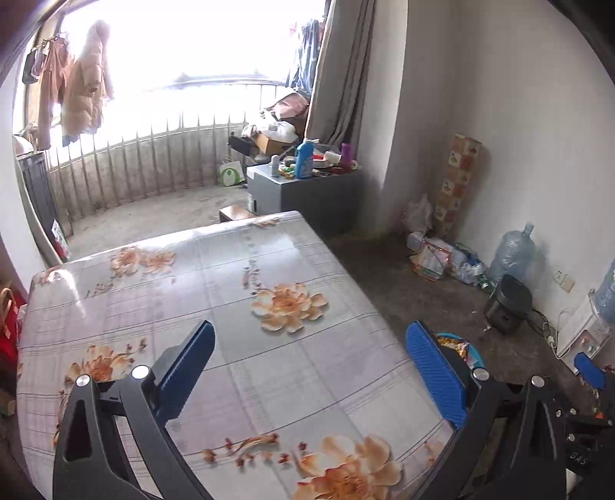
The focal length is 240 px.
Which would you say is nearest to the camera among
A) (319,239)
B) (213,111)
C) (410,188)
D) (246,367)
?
(246,367)

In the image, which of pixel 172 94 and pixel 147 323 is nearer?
pixel 147 323

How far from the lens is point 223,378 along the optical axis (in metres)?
0.243

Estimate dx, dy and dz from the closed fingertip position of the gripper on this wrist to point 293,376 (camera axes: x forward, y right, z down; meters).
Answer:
(0.126, -0.016, 0.106)

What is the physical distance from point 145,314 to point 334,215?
115.6 cm

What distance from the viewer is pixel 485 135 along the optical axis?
104.3cm

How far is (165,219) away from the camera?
1489 millimetres

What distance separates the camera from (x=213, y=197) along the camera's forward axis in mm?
1844

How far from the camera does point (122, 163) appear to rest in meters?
1.522

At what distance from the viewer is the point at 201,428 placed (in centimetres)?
18.6

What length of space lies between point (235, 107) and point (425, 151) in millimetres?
1696

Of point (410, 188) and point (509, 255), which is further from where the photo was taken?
point (410, 188)

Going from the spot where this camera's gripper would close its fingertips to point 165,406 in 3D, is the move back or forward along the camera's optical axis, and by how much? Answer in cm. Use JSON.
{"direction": "back", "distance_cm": 7.3}

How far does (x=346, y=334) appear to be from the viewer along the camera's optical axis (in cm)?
31.3

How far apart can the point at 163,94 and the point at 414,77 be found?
6.404ft

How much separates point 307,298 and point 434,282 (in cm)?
105.8

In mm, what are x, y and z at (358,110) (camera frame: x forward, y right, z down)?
(1241, 319, -931)

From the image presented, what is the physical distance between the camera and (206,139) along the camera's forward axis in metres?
1.862

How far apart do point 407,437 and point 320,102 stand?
1.489 meters

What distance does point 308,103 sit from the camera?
1398 mm

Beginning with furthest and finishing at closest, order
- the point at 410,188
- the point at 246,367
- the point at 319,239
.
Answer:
1. the point at 410,188
2. the point at 319,239
3. the point at 246,367

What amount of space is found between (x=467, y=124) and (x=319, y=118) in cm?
102.4

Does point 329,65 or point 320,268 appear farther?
point 329,65

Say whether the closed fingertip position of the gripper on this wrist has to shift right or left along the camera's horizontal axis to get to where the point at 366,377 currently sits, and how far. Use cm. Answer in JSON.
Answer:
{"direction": "right", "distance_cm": 7.3}

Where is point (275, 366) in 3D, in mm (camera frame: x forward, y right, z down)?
(266, -40, 132)

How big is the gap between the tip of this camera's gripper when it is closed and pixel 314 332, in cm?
19.5

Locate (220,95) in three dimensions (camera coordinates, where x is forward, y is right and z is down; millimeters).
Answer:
(1659, -790, -1485)
